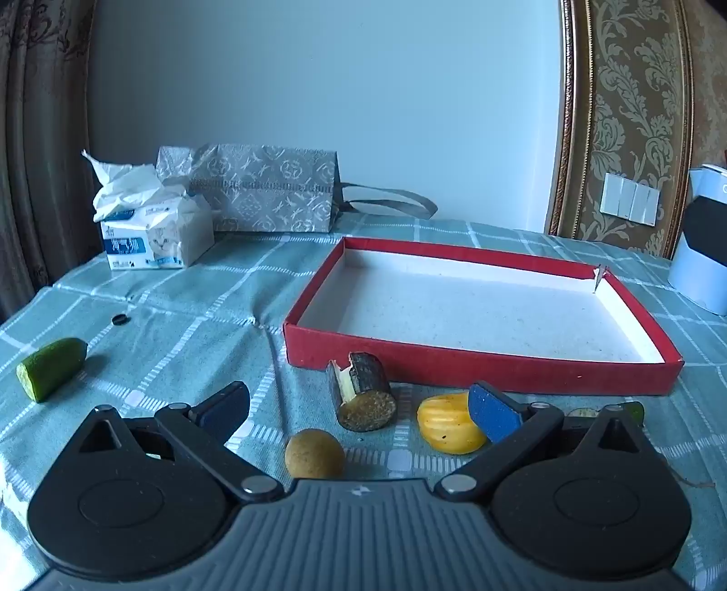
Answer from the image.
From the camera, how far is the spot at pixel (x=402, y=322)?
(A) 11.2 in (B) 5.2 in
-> (A) 11.2 in
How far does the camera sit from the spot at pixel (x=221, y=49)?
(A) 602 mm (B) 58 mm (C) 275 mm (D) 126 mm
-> (A) 602 mm
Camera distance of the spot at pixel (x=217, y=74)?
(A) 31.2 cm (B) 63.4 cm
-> (B) 63.4 cm
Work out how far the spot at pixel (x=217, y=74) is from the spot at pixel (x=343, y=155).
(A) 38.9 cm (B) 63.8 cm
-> (A) 38.9 cm
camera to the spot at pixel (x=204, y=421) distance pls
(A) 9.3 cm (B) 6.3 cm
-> (A) 9.3 cm
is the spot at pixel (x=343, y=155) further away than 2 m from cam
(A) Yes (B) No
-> (B) No
